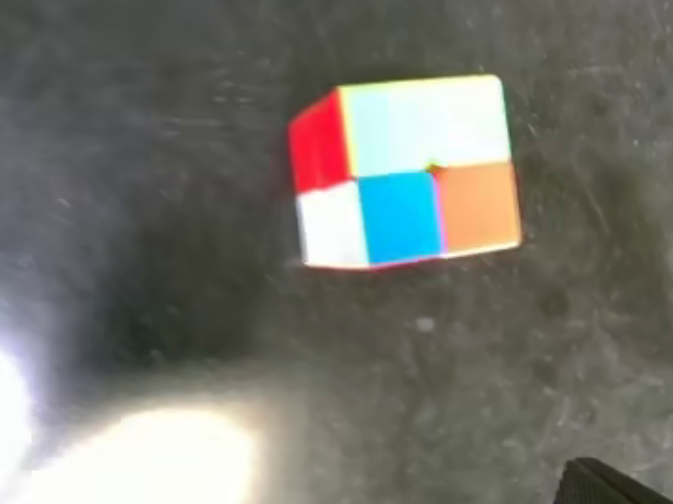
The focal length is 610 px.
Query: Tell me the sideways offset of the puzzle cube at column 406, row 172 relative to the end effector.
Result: Roughly 0.036 m right for the puzzle cube at column 406, row 172.
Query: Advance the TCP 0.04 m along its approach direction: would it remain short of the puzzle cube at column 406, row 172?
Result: Yep
